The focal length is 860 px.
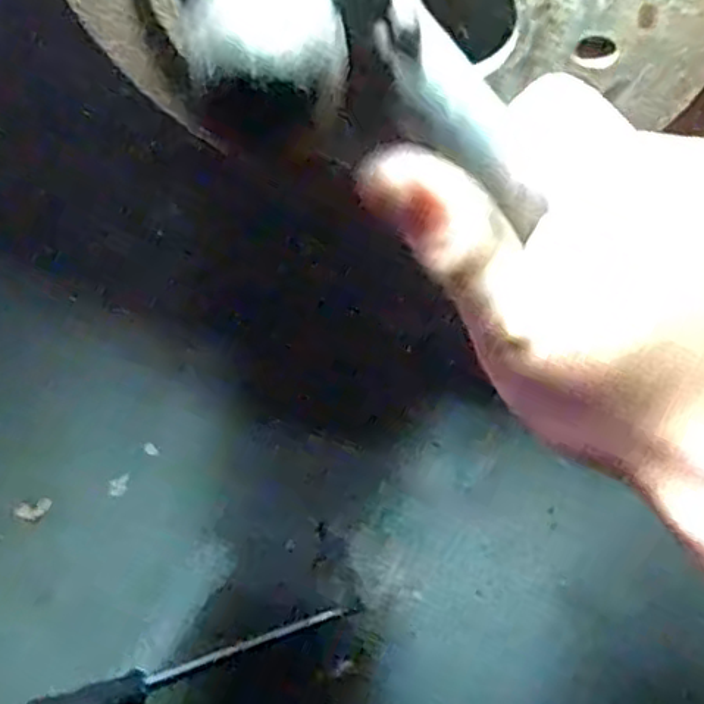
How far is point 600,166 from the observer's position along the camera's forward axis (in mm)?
224

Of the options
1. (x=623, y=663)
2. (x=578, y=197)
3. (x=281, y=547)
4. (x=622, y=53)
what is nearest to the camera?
(x=578, y=197)

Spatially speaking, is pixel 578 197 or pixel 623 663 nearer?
pixel 578 197

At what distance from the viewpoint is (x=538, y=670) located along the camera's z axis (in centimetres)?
65.9

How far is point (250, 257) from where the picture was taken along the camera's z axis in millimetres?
785

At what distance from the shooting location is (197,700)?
678mm

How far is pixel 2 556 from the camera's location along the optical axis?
0.729m

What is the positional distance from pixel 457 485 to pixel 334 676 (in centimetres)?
18.5

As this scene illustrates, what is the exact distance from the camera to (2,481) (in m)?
0.743

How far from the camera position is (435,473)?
0.738 metres

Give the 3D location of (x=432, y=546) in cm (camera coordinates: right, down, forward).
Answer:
(6.9, 16.4, 71.7)

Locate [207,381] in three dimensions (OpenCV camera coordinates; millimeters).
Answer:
(-125, 28, 771)

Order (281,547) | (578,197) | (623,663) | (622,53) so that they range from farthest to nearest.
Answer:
(281,547) > (623,663) > (622,53) > (578,197)

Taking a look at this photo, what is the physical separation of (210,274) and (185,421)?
133 millimetres

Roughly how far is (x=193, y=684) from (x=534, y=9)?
1.897ft

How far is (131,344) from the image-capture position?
776 millimetres

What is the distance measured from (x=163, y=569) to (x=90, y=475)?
10.4 centimetres

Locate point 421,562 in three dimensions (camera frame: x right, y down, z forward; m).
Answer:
(0.059, 0.176, 0.712)

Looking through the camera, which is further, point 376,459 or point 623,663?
point 376,459

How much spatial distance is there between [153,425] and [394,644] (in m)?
0.278

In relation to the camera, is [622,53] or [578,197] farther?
[622,53]

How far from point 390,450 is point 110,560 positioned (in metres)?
0.252

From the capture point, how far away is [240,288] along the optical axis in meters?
0.783
